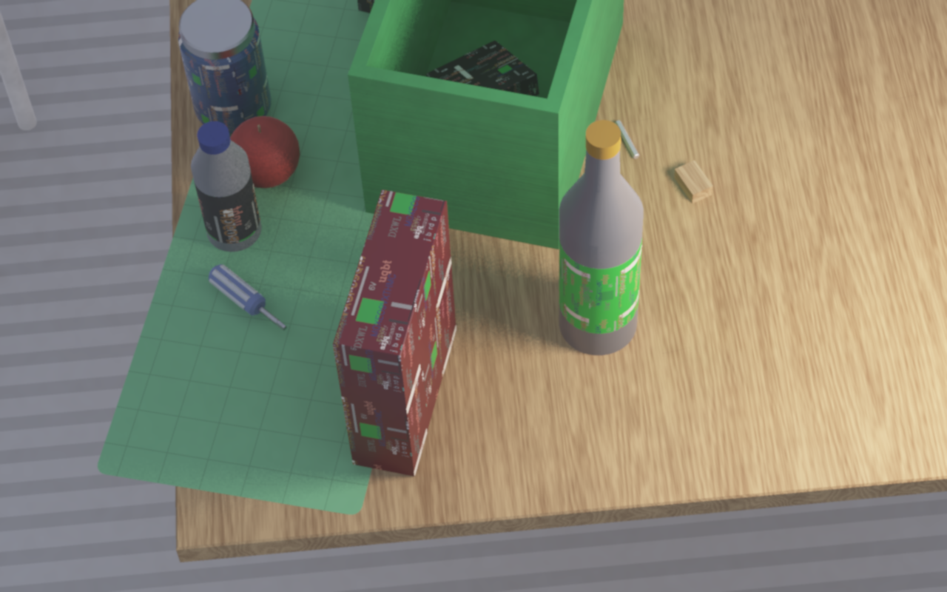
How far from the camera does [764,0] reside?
7.554 feet

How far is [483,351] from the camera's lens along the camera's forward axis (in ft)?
6.801

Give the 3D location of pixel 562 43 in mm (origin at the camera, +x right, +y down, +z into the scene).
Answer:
(94, -268, 2275)

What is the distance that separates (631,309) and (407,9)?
1.228ft

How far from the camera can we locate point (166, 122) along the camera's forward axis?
323.1 centimetres

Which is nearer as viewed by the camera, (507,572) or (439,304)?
(439,304)

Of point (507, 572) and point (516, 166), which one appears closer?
point (516, 166)

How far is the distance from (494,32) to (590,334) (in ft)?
1.358

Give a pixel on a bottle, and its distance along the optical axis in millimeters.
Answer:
(225, 189), 2059 millimeters

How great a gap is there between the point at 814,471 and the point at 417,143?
19.06 inches

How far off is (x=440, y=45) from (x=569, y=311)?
0.399 meters

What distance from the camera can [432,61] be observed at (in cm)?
226.8

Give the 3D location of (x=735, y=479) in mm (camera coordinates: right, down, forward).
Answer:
(243, 170, 1988)

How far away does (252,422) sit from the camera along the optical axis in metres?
2.038

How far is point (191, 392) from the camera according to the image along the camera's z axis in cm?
205.9

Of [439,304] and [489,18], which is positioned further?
[489,18]

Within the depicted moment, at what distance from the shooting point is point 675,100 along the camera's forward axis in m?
2.233

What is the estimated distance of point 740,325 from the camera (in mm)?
2079
